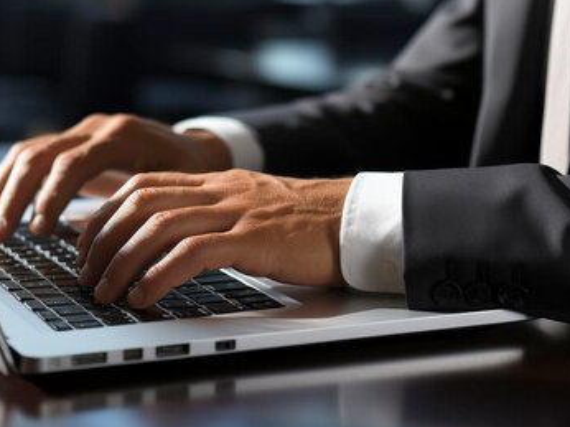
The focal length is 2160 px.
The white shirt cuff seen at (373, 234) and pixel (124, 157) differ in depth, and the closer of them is the white shirt cuff seen at (373, 234).
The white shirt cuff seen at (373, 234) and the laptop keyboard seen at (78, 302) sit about 0.2 m from each other.
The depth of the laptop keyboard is 1.2 m.
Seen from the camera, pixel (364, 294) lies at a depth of 1.3 m.
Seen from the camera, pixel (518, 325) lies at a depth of 1.3 m.
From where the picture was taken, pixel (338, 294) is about 1.3 m away.
